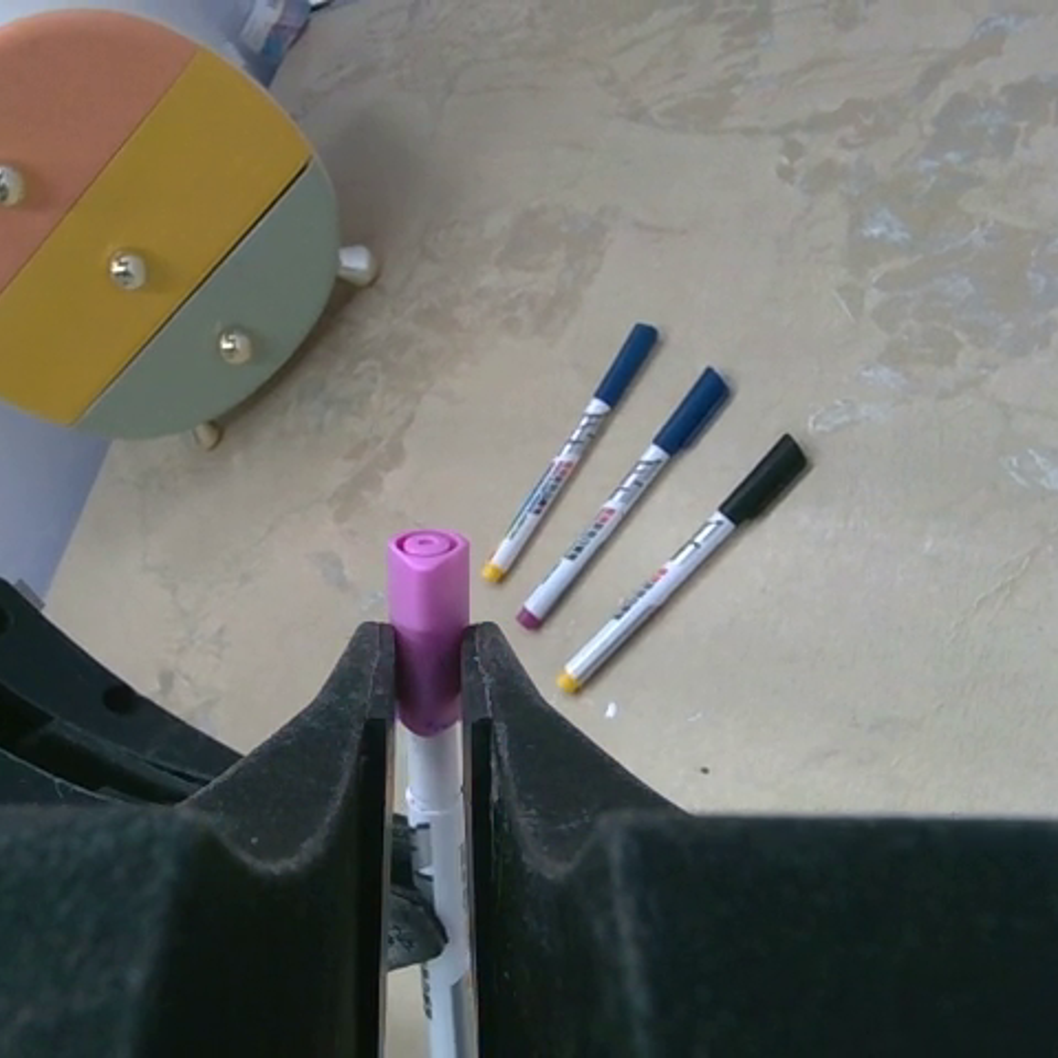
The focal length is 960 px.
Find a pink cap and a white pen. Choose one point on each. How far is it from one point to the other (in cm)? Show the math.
Pink cap: at (426, 556), depth ≈ 13.6 cm
White pen: at (776, 472), depth ≈ 38.1 cm
Difference across the image ≈ 14.0 cm
Depth difference = 38.1 - 13.6 = 24.5 cm
Straight-line distance = sqrt(difference across the image^2 + depth difference^2) = sqrt(14.0^2 + 24.5^2) = 28.2 cm
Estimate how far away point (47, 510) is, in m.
0.742
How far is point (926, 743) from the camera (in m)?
0.324
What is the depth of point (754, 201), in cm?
44.7
